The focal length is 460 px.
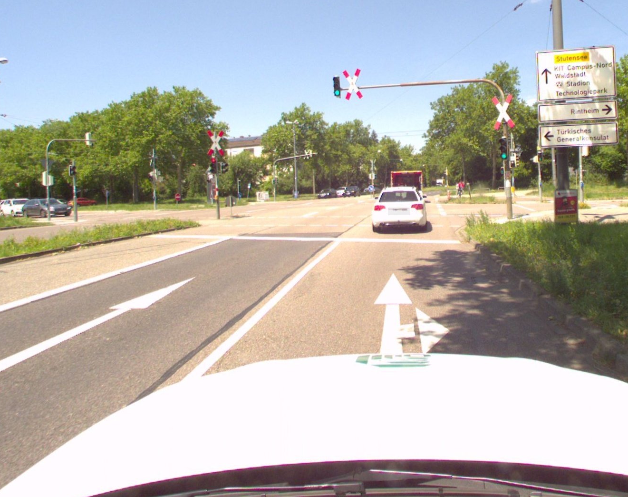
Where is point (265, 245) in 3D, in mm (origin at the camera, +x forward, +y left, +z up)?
(12520, 1183, 109)

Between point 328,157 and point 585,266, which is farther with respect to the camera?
point 328,157

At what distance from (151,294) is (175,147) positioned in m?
58.3

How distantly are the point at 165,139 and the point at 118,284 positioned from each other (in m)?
57.0

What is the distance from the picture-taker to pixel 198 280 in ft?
27.0

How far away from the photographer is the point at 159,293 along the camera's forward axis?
7337mm

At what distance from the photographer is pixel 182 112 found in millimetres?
67413

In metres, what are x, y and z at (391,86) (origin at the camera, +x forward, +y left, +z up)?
(18.11, -3.18, 6.57)

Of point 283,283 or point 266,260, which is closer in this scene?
point 283,283

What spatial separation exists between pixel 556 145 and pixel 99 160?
73.4 m

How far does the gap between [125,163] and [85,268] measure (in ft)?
202

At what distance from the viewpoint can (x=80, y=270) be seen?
10.0m

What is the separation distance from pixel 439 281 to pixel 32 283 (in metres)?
6.81

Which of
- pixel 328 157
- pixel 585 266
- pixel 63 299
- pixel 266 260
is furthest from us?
pixel 328 157

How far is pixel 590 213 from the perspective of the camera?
52.6 ft

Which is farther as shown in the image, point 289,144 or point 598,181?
point 289,144

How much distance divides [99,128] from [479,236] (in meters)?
70.1

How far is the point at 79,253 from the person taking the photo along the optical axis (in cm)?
1292

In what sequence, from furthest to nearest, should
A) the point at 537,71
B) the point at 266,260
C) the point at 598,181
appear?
the point at 598,181 → the point at 537,71 → the point at 266,260

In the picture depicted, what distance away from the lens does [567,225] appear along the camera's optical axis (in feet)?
35.3

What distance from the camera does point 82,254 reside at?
12.7 metres

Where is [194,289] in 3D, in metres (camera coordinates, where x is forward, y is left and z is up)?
(7.50, 1.73, -0.56)

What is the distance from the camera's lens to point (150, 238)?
15893 millimetres
